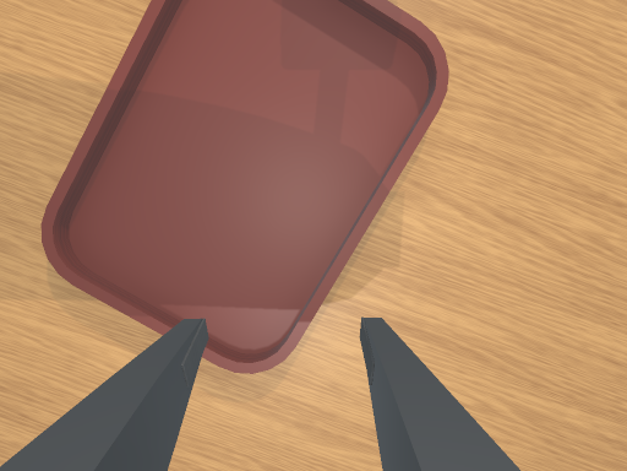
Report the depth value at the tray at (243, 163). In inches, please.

8.0

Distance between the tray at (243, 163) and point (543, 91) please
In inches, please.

8.3

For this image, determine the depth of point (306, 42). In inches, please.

7.7

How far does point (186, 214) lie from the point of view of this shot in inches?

8.1

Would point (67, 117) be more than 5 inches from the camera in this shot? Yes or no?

Yes

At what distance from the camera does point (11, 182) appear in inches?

8.1

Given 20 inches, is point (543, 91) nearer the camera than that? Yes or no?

Yes

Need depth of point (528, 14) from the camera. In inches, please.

7.8

